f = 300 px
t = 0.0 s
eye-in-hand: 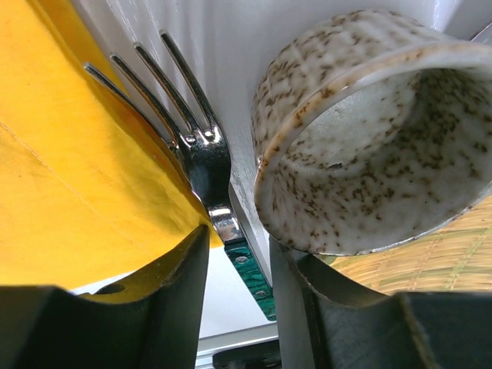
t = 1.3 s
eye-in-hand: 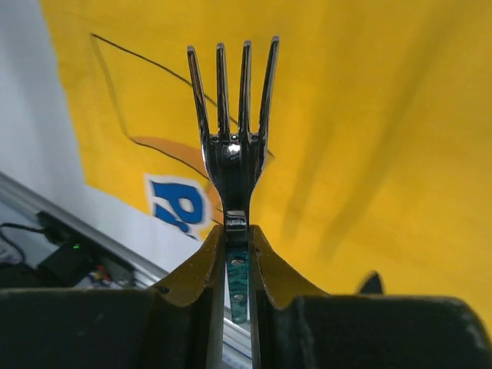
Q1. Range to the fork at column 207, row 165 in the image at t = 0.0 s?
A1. 11.5 cm

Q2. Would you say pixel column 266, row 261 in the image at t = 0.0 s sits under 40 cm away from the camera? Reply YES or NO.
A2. YES

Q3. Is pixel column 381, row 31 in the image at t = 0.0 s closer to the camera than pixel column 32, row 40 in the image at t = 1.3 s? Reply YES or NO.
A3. YES

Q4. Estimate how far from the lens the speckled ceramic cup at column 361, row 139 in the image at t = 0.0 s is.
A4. 11.3 cm

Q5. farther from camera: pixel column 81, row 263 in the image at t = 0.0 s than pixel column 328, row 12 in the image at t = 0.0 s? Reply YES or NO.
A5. YES

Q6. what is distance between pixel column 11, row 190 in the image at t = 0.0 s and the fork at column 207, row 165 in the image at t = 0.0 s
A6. 7.4 cm

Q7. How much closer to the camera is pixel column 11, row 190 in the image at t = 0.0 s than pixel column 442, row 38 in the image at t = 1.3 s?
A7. 3.1 cm

